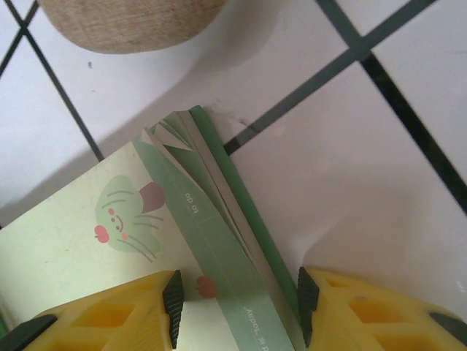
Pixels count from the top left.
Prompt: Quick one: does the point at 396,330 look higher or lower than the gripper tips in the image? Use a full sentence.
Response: The point at 396,330 is lower in the image.

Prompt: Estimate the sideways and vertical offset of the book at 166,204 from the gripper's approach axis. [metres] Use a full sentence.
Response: To line the gripper up with the book at 166,204 in its own frame, it should move 0.023 metres to the left and 0.026 metres up.

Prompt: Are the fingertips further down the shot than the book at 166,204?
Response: Yes.

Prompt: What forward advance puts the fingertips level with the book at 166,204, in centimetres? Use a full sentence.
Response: Projected onto the approach axis, the distance from the fingertips to the book at 166,204 comes to 0.7 centimetres.

